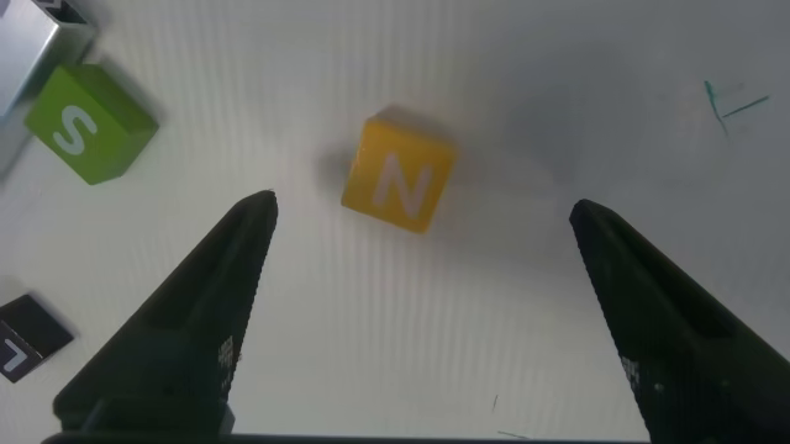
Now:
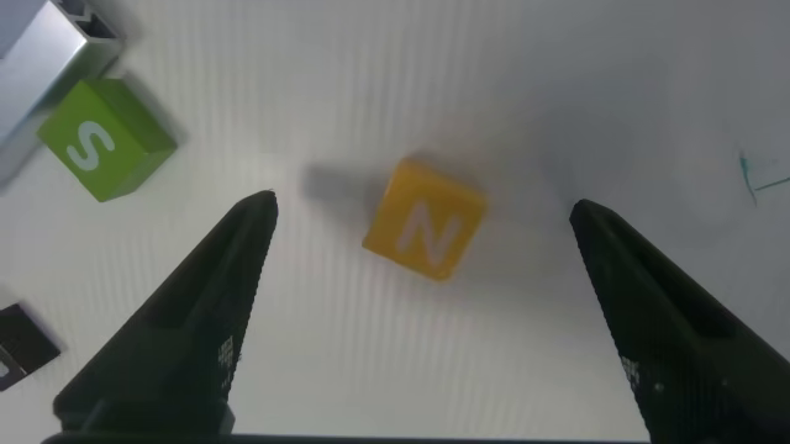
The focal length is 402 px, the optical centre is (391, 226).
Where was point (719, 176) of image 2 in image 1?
[686, 107]
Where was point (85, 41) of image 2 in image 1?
[57, 26]
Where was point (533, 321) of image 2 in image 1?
[517, 269]
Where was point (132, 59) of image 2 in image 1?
[107, 43]
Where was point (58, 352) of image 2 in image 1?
[71, 337]
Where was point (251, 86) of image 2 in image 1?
[222, 60]
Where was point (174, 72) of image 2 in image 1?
[148, 52]
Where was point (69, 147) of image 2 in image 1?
[55, 133]
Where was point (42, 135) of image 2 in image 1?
[29, 123]
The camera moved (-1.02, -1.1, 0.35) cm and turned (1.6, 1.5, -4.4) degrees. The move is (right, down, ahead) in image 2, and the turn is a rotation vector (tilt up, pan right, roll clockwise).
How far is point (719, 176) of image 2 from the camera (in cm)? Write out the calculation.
In image 1: (686, 107)
Lens distortion: small
Corrected for the turn = (686, 107) rotated by (-1.6, -1.5, 4.4) degrees = (676, 143)
Parallax in x = 676 - 719 = -43 px
Pixels from centre = 676 - 391 = 285 px
Depth = (focal length * move right - pixels from centre * move ahead) / parallax = (402 * (-1.02) - 285 * 0.35) / (-43) = (-410.04 - 99.75) / (-43) = -509.79 / (-43) = 11.9 cm
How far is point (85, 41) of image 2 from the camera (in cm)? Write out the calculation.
In image 1: (57, 26)
Lens distortion: small
Corrected for the turn = (57, 26) rotated by (-1.6, -1.5, 4.4) degrees = (60, 10)
Parallax in y = 10 - 41 = -31 px
Pixels from centre = 10 - 226 = -216 px
Depth = (focal length * move down - pixels from centre * move ahead) / parallax = (402 * (-1.1) - (-216) * 0.35) / (-31) = (-442.2 - (-75.6)) / (-31) = -366.6 / (-31) = 11.8 cm
